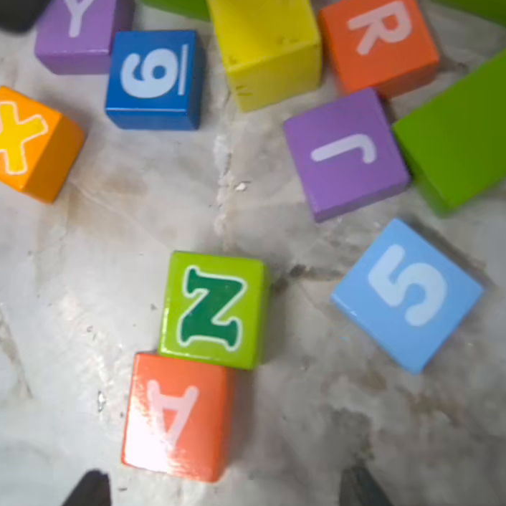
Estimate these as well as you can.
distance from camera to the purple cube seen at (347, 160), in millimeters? 143
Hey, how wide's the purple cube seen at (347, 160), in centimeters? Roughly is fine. 3
